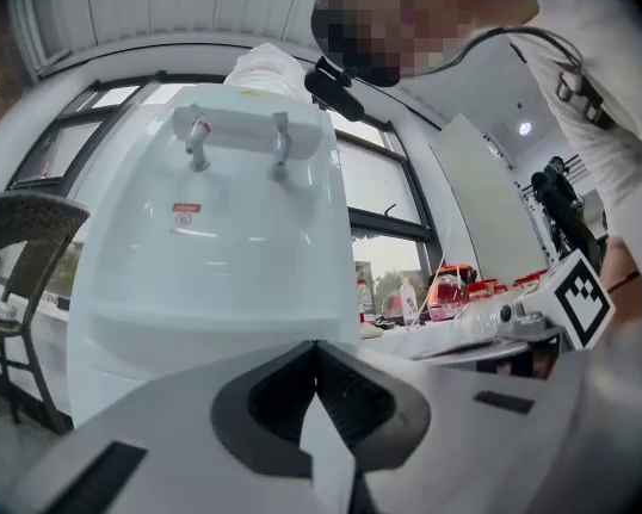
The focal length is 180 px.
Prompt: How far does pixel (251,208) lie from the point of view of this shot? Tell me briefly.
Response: That's 20.4cm.

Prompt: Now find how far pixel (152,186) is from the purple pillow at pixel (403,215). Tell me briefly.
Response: No purple pillow in view, so I can't say.

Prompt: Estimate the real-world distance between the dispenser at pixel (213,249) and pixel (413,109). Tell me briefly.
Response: 271.6cm or so.

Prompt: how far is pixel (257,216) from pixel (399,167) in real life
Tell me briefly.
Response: Approximately 180.2cm.

